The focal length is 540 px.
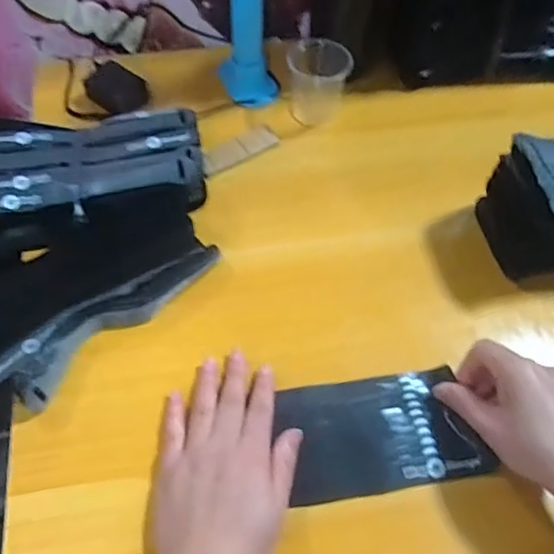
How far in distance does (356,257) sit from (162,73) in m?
0.338

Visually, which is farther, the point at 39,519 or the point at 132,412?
the point at 132,412

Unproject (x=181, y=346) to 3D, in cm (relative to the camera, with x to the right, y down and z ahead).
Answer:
(-7.7, 5.7, 44.1)

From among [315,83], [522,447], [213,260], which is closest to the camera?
[522,447]

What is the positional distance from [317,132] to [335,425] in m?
0.336

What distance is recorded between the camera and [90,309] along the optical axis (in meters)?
0.439

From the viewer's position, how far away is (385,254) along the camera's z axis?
50.7 cm

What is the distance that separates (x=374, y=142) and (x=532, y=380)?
318 millimetres

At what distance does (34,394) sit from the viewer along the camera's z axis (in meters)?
0.397

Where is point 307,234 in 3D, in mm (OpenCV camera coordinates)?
(29, -41, 525)

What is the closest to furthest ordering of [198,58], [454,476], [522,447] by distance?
[522,447]
[454,476]
[198,58]

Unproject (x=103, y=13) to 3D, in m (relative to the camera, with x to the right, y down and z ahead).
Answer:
(-0.216, -0.327, 0.670)

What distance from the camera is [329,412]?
40.5 cm

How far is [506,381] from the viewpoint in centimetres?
36.7

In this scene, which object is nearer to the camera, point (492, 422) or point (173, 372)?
point (492, 422)

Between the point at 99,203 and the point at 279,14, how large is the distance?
1.344ft

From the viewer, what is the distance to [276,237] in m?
0.521

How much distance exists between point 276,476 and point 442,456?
0.403 feet

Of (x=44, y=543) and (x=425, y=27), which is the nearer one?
(x=44, y=543)

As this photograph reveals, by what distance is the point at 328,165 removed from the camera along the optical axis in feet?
1.902

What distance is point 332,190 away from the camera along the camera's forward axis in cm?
56.2

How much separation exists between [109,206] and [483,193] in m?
0.348

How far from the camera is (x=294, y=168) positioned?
574 millimetres
